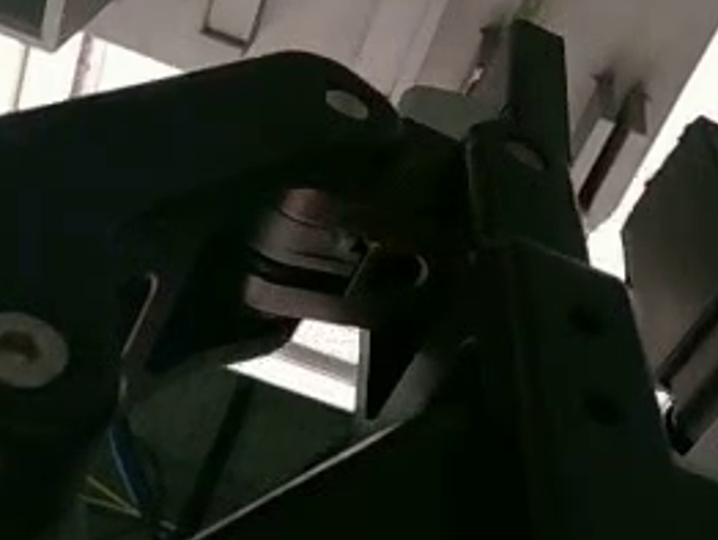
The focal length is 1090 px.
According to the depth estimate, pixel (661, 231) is 15 cm from the camera.
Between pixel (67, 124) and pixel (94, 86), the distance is 27 cm.
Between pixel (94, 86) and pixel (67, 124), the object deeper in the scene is pixel (94, 86).
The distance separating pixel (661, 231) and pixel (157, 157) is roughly 8 cm.
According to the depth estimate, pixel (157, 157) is 10 cm from the camera.
